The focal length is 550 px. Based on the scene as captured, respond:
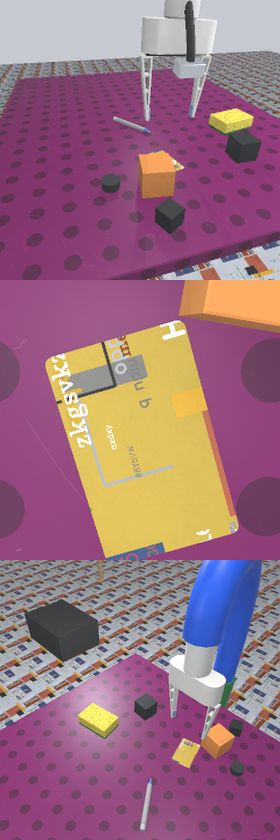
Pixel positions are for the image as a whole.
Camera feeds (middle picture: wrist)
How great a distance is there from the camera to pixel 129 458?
212mm

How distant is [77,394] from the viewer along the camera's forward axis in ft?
0.679

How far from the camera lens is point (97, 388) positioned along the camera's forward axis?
0.679ft

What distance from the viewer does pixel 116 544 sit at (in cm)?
21.8

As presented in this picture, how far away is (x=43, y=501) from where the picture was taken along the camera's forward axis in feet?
0.703

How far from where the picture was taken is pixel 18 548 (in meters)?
0.217

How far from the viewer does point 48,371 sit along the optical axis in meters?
0.205

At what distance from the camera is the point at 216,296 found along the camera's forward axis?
14.6cm

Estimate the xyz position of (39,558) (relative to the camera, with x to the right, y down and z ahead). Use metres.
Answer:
(-0.040, 0.055, 0.218)
